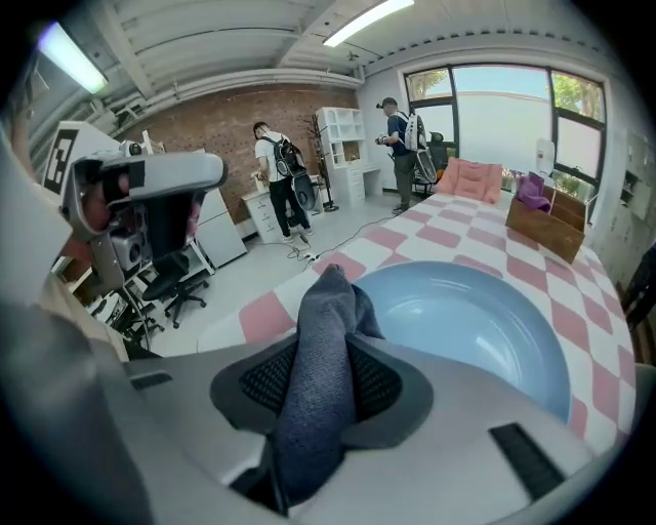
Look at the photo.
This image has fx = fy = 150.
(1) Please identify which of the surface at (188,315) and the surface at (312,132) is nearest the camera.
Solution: the surface at (188,315)
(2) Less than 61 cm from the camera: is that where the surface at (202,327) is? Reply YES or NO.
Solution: NO
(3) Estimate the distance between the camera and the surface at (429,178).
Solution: 168 cm
